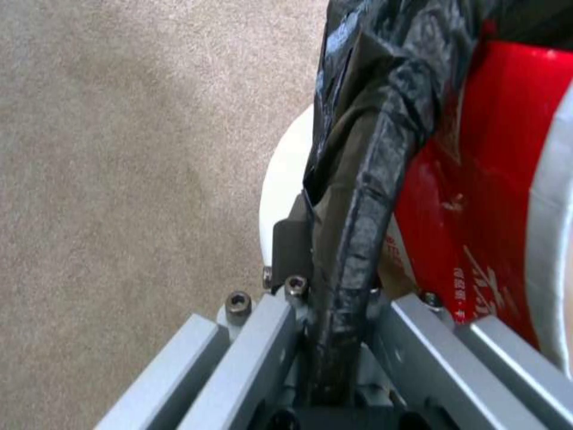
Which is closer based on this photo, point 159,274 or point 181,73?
point 159,274

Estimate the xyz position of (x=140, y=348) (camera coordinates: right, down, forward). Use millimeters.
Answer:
(-189, 130, 378)

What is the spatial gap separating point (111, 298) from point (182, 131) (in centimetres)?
21.0

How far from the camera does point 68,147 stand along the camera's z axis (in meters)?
0.397

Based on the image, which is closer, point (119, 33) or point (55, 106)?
point (55, 106)

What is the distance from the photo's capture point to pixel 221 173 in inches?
18.59

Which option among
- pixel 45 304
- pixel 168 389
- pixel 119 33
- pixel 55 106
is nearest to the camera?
pixel 168 389

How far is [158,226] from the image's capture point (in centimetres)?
41.9

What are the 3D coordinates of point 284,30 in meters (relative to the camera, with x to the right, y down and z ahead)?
(-0.003, -0.282, 0.590)

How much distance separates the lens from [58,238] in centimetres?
37.0

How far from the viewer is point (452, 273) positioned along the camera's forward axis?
0.138m

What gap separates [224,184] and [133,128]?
14.7cm

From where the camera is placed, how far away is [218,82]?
0.507 meters

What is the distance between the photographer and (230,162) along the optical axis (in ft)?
1.583

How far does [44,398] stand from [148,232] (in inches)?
7.07

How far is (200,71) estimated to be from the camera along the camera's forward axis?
49.9cm

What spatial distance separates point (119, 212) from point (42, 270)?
0.099m

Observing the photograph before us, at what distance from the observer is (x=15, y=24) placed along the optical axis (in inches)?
15.96

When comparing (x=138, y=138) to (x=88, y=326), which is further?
(x=138, y=138)

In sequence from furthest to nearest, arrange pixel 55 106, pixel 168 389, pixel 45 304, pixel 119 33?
pixel 119 33, pixel 55 106, pixel 45 304, pixel 168 389

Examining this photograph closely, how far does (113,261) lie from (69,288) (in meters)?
0.052

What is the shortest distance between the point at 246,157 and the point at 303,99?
157mm

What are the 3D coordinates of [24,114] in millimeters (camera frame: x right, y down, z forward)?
(-348, -100, 386)
